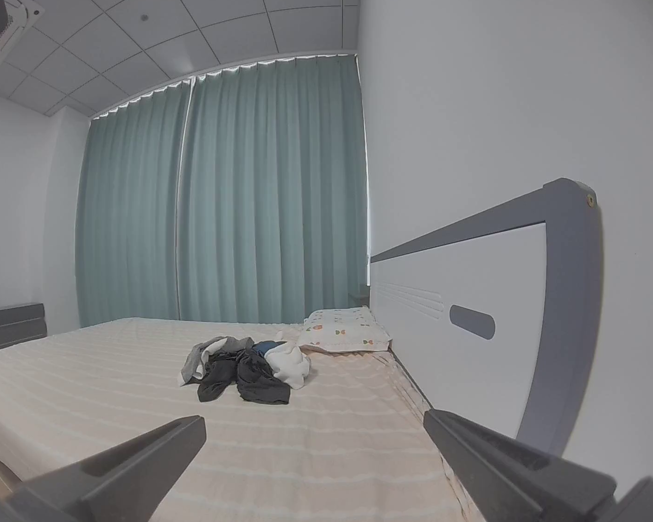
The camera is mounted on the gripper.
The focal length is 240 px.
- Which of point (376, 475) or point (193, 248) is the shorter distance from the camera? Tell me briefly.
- That would be point (376, 475).
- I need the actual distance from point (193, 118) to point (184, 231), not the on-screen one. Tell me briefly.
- Looks like 1.17 meters.
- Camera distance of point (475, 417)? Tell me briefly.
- Roughly 0.32 meters.
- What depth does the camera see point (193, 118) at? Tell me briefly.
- That's 2.06 meters.
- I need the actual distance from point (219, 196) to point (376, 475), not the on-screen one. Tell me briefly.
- About 2.21 meters, straight-line.
